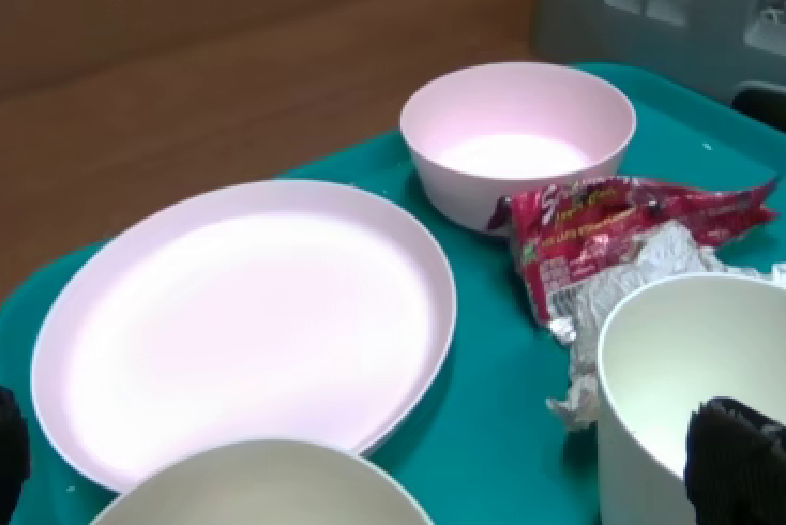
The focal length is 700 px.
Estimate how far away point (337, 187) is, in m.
0.37
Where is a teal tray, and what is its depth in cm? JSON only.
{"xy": [482, 457], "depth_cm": 26.2}
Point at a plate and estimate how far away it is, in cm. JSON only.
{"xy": [251, 324], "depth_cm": 32.4}
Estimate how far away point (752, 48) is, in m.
0.39
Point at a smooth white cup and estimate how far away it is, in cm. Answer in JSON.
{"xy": [517, 127], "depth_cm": 41.4}
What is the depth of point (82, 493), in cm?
26.6
